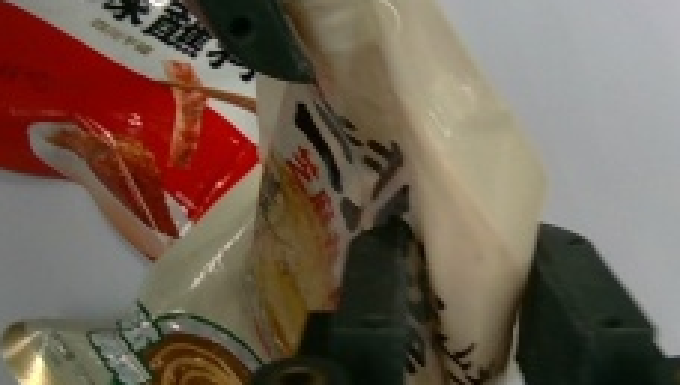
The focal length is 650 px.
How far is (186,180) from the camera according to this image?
252mm

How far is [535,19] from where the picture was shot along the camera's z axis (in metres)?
0.320

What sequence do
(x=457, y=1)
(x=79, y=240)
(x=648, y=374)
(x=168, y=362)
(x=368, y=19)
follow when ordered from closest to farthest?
(x=648, y=374), (x=368, y=19), (x=168, y=362), (x=79, y=240), (x=457, y=1)

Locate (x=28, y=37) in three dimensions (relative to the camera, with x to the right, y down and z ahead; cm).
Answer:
(-11.9, -5.9, 26.9)

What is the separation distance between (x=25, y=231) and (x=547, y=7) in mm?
257

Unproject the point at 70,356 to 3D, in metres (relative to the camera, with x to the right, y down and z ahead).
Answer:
(-0.088, 0.054, 0.220)

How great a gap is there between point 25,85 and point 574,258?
0.233 m

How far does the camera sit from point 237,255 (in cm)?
23.7

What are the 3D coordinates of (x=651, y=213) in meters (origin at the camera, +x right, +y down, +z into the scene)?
(0.144, 0.009, 0.286)

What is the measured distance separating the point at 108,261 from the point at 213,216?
46mm

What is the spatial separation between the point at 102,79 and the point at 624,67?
0.239 m

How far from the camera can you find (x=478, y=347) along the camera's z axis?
0.078 meters

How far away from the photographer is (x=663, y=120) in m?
0.305

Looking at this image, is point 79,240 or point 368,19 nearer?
point 368,19

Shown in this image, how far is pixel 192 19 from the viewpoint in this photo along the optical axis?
294mm

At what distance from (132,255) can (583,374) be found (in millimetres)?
221

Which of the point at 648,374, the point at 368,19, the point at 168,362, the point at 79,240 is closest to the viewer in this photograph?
the point at 648,374

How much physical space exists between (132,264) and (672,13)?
0.291m

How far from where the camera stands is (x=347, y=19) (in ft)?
0.292

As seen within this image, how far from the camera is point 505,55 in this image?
31.1cm

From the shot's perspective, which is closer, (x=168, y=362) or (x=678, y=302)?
(x=168, y=362)

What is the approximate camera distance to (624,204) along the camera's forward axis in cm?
28.6
